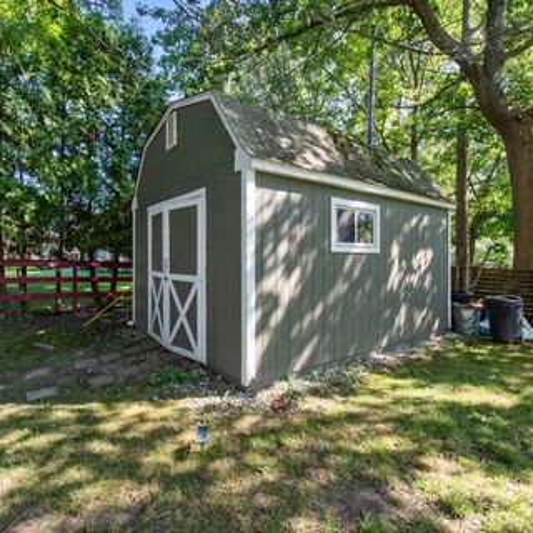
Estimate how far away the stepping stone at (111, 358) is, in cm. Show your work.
Endpoints: (99, 360), (121, 354)
Real size ≈ 33.9 cm
Size in the image = √((121 − 99)² + (360 − 354)²) = 23 px
Focal length ≈ 340 px
Distance from the camera = focal length × real size / size in the image = 340 × 33.9 / 23 = 501.1 cm
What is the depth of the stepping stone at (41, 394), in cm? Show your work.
Endpoints: (25, 397), (57, 390)
Real size ≈ 36.9 cm
Size in the image = √((57 − 25)² + (397 − 390)²) = 33 px
Distance from the camera = focal length × real size / size in the image = 340 × 36.9 / 33 = 380.2 cm
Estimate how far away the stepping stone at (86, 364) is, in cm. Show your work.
Endpoints: (73, 366), (98, 360)
Real size ≈ 37.4 cm
Size in the image = √((98 − 73)² + (366 − 360)²) = 26 px
Distance from the camera = focal length × real size / size in the image = 340 × 37.4 / 26 = 489.1 cm
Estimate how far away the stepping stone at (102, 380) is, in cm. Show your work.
Endpoints: (88, 382), (114, 377)
Real size ≈ 34.3 cm
Size in the image = √((114 − 88)² + (382 − 377)²) = 26 px
Distance from the camera = focal length × real size / size in the image = 340 × 34.3 / 26 = 448.5 cm
